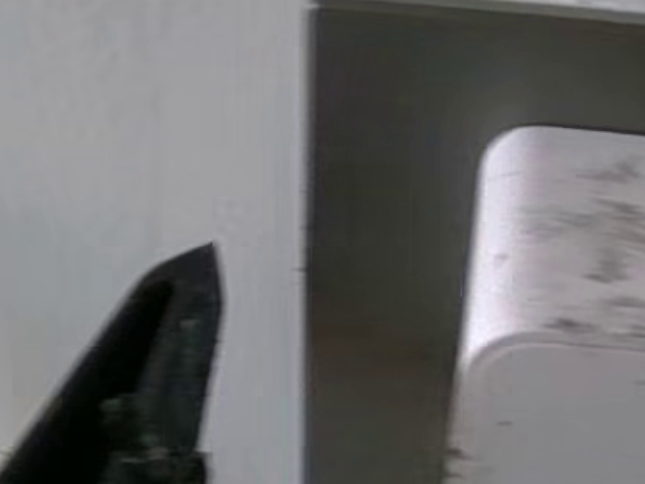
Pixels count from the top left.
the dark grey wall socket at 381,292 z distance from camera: 128 millimetres
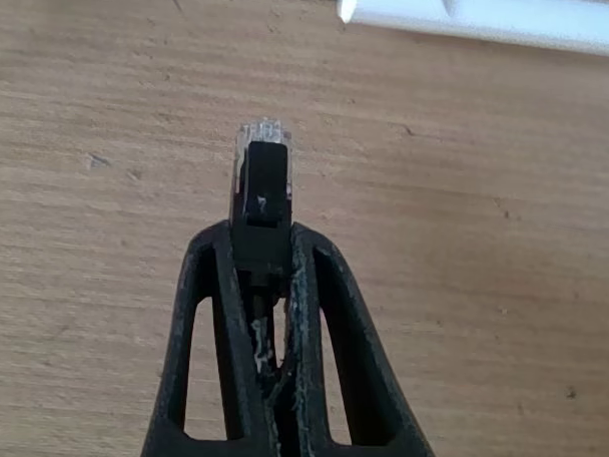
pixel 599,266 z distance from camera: 180 millimetres
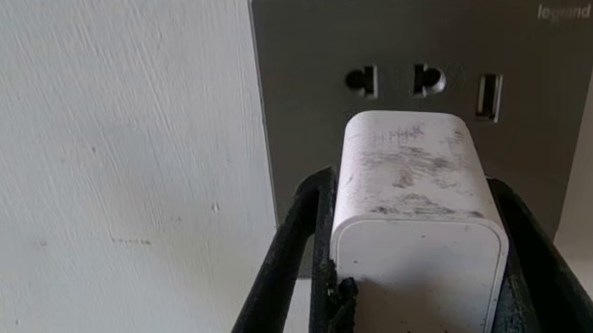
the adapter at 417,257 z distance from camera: 89 millimetres
